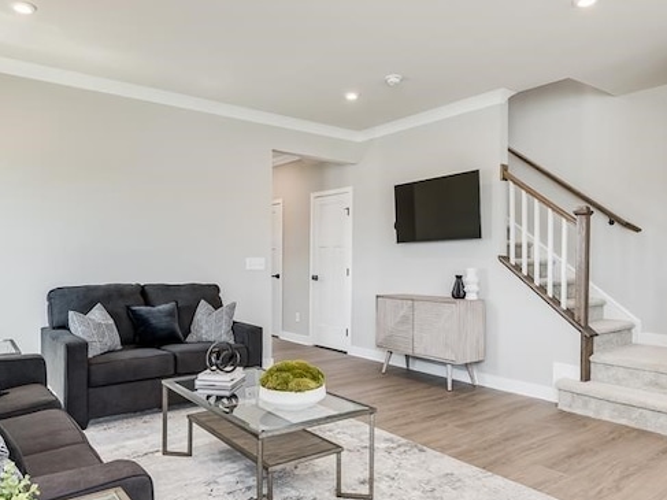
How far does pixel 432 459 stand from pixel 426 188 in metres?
2.98

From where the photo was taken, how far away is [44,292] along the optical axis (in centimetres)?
411

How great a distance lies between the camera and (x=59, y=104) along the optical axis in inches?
166

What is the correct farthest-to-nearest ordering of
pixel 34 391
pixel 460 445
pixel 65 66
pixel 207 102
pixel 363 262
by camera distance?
pixel 363 262 > pixel 207 102 > pixel 65 66 > pixel 460 445 > pixel 34 391

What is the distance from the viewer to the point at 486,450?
3.11 meters

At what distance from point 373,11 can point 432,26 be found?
0.45 meters

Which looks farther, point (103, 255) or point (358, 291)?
point (358, 291)

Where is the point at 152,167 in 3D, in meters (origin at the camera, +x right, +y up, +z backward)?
(-1.67, 0.76, -4.68)

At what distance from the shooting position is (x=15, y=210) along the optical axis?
4011 millimetres

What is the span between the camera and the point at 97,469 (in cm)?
141

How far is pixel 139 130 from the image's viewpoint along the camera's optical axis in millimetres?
4616

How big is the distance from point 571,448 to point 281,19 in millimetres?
3270

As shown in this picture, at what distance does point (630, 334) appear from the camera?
4571mm

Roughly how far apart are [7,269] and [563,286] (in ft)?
14.6

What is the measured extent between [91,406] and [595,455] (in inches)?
128

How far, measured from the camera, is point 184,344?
13.3ft

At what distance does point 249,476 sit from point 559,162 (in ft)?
14.2

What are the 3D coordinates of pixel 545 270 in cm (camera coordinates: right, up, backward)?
(213, -21, -509)

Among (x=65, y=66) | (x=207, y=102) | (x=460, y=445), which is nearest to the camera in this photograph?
(x=460, y=445)

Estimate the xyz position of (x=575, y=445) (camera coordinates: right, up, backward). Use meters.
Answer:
(1.54, -1.24, -3.18)

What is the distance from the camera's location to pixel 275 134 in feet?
17.9

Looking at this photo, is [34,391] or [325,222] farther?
[325,222]
